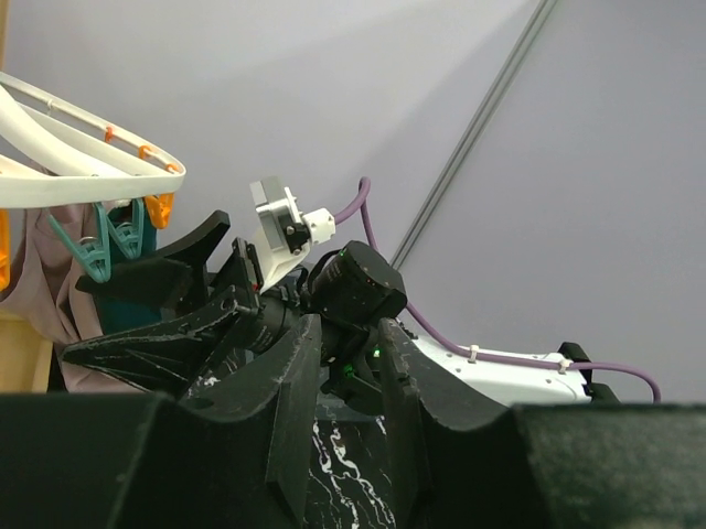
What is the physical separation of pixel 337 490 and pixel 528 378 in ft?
1.39

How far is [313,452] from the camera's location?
72.9cm

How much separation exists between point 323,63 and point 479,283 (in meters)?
0.64

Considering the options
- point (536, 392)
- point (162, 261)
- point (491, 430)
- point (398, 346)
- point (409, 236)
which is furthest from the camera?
point (409, 236)

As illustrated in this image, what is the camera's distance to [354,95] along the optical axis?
0.90 meters

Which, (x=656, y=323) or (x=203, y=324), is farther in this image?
(x=656, y=323)

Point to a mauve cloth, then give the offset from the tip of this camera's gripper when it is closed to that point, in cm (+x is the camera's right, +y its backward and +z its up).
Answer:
(44, 288), offset (-41.3, -42.0, -0.7)

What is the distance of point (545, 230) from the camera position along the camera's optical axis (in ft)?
3.19

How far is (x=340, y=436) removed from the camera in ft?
2.56

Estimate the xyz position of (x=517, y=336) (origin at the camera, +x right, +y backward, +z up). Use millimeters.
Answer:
(383, -1007, -160)

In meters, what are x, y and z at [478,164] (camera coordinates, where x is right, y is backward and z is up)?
(0.324, -1.125, 0.272)

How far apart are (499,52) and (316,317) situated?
3.548 feet

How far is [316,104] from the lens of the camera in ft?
2.85

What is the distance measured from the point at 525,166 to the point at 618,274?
1.076ft

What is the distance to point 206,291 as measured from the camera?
0.34 meters

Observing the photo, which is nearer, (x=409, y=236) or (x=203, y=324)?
(x=203, y=324)

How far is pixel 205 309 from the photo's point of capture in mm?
282

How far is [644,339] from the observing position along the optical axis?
812 millimetres
